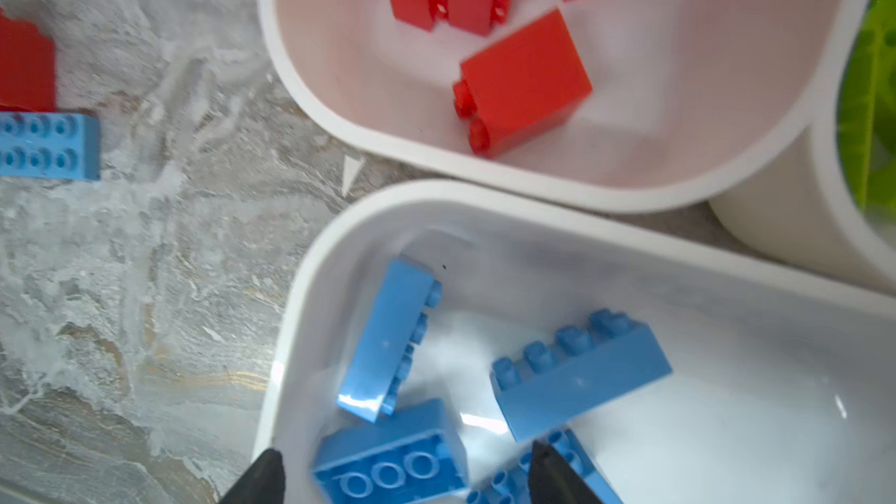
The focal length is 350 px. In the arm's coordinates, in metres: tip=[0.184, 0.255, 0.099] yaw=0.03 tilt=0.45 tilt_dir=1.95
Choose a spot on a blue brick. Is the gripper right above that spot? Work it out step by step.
Blue brick: at (32, 144)
Going straight down, the gripper lands at: (425, 362)
Error right in the picture: about -0.210 m
Error up in the picture: about 0.106 m
Picture right, in the arm's axes = (cos(yaw), sin(yaw)) = (cos(0.03), sin(0.03)) = (1.000, 0.030)
Picture up, in the arm's axes = (-sin(yaw), cos(yaw)) = (-0.030, 1.000)
Move = error right * picture right + error up * picture up = -0.210 * (1.000, 0.030) + 0.106 * (-0.030, 1.000) = (-0.213, 0.100) m
Target = tip + move = (0.184, 0.255) + (-0.213, 0.100) = (-0.029, 0.355) m
Distance to move = sqrt((-0.213)^2 + 0.100^2) = 0.235 m
Lined up (within 0.02 m)? 0.235 >= 0.02, so no
